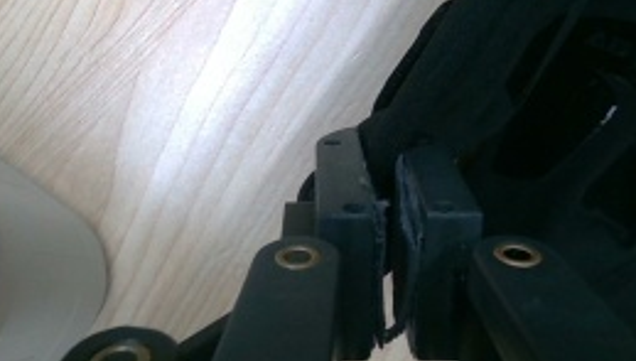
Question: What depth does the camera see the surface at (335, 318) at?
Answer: around 6.4 centimeters

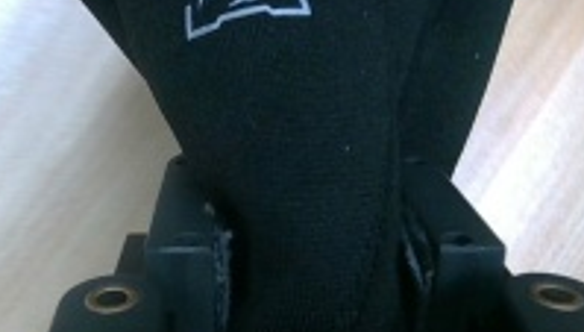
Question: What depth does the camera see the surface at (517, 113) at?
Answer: around 21.2 centimeters

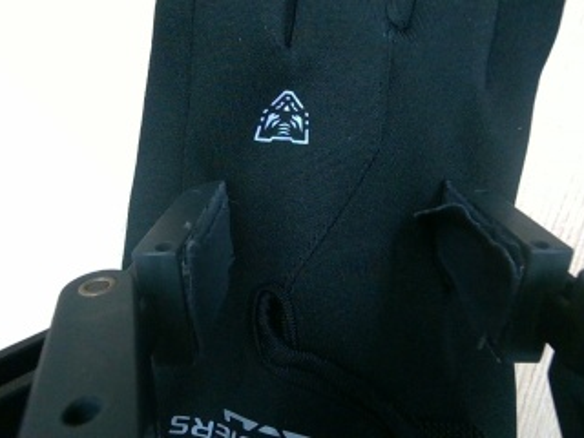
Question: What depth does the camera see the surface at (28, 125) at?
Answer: around 10.9 centimeters

